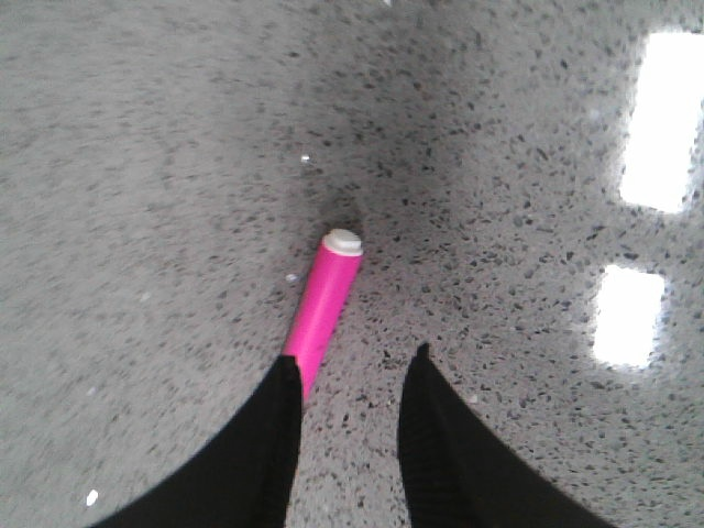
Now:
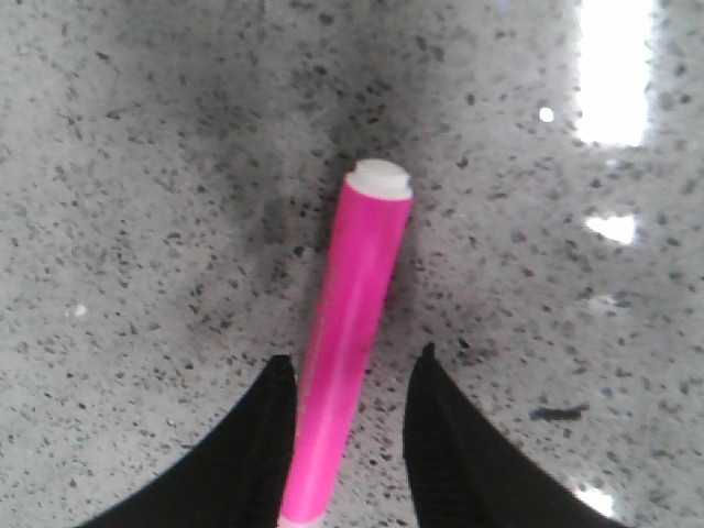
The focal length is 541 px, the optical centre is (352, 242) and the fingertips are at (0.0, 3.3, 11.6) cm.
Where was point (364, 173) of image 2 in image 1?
[334, 237]
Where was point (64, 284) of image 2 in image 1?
[138, 278]
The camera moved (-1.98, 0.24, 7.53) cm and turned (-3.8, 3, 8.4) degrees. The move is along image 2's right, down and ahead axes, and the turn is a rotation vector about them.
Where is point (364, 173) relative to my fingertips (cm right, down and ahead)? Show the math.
In image 1: (334, 237)
Lens distortion: small
With the camera's turn undone = (334, 237) rotated by (3.8, -3, -8.4) degrees = (302, 206)
Parallax in x = 302 − 364 = -62 px
Pixels from centre = 302 − 352 = -50 px
Depth = (focal length × move right − pixels from centre × move ahead) / parallax = (541 × (-1.98) − (-50) × 7.53) / (-62) = (-1071.18 − (-376.5)) / (-62) = -694.68 / (-62) = 11.2 cm
Right of the camera = (x − centre x) × depth / focal length = (364 − 352) × 11.2 / 541 = 0.2 cm
Down from the camera = (y − centre y) × depth / focal length = (173 − 242) × 11.2 / 541 = -1.4 cm
Offset = (right, down, depth) − fingertips = (0.2, -1.4, 11.2) − (0.0, 3.3, 11.6) = (0.2, -4.7, -0.4) cm
Between the fingers? no
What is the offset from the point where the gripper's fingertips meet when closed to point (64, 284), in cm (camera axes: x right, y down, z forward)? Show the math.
In image 1: (138, 278)
Lens distortion: small
With the camera's turn undone = (138, 278) rotated by (3.8, -3, -8.4) degrees = (111, 276)
Parallax in x = 111 − 64 = 47 px
Pixels from centre = 111 − 352 = -241 px
Depth = (focal length × move right − pixels from centre × move ahead) / parallax = (541 × (-1.98) − (-241) × 7.53) / 47 = (-1071.18 − (-1814.73)) / 47 = 743.55 / 47 = 15.8 cm
Right of the camera = (x − centre x) × depth / focal length = (64 − 352) × 15.8 / 541 = -8.4 cm
Down from the camera = (y − centre y) × depth / focal length = (284 − 242) × 15.8 / 541 = 1.2 cm
Offset = (right, down, depth) − fingertips = (-8.4, 1.2, 15.8) − (0.0, 3.3, 11.6) = (-8.4, -2.1, 4.2) cm
Between the fingers? no
